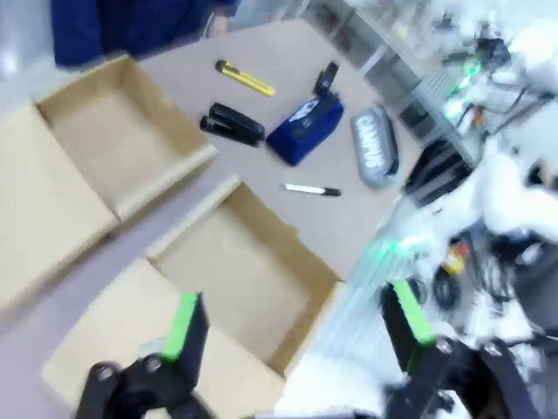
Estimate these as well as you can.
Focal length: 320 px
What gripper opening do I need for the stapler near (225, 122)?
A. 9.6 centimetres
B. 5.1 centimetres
B.

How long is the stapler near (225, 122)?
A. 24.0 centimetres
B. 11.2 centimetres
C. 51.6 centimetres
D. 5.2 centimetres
B.

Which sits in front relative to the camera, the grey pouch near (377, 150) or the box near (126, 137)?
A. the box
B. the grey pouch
A.

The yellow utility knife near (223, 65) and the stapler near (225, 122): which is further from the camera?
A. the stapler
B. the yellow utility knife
B.

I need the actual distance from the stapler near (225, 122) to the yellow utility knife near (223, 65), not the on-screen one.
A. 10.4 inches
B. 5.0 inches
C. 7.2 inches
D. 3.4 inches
C.

